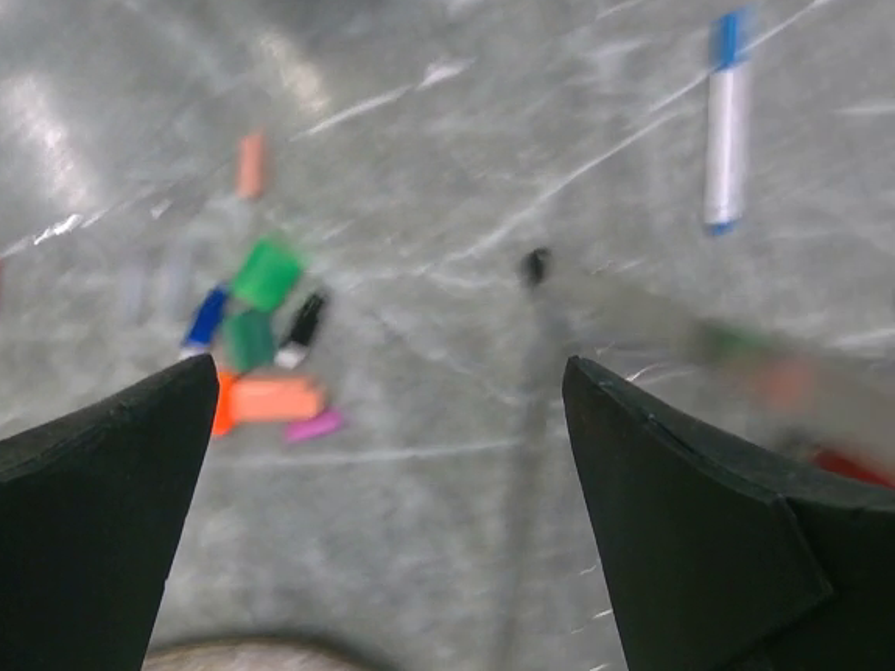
right of the claw: the blue cap at (730, 41)? Yes
How far does the white marker at (730, 78) sit from the gripper fingertips? 310 millimetres
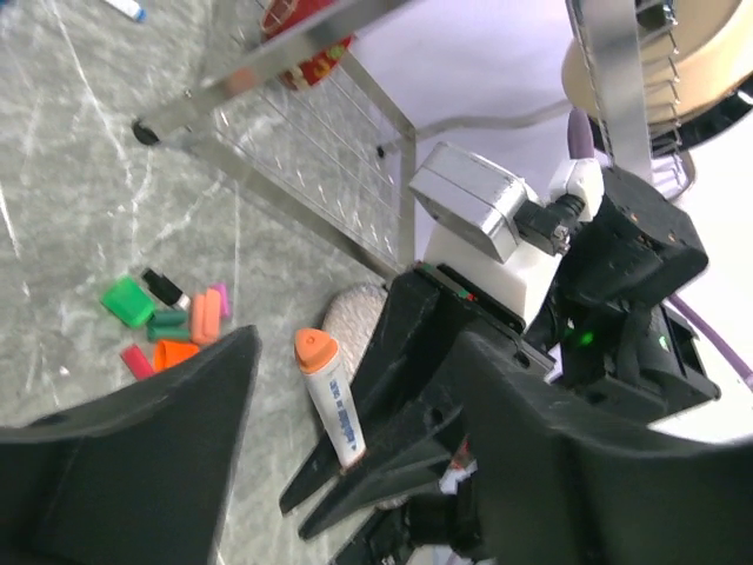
right of the claw: the white marker at (318, 352)? No
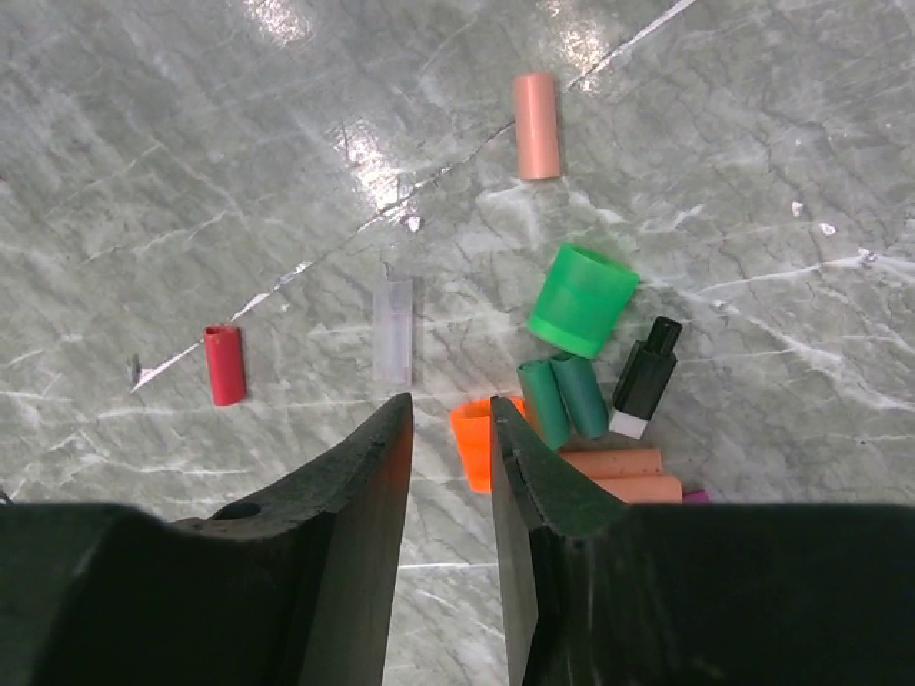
right of the claw: the green cap at (586, 293)? Yes
